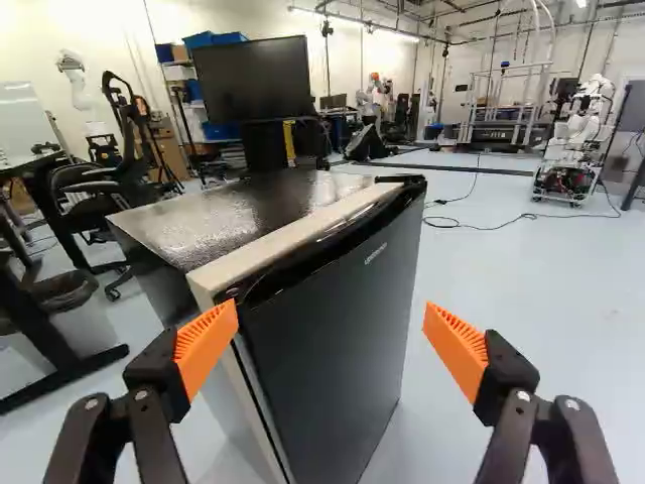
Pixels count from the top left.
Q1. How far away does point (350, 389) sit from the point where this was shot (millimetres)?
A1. Roughly 444 millimetres

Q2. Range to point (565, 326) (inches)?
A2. Roughly 44.7 inches

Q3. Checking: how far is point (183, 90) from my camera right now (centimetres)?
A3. Roughly 390.3 centimetres

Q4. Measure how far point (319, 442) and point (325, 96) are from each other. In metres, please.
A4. Roughly 7.650 metres

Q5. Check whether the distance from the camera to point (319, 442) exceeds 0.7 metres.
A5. No

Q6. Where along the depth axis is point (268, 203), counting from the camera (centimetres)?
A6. Roughly 43.0 centimetres

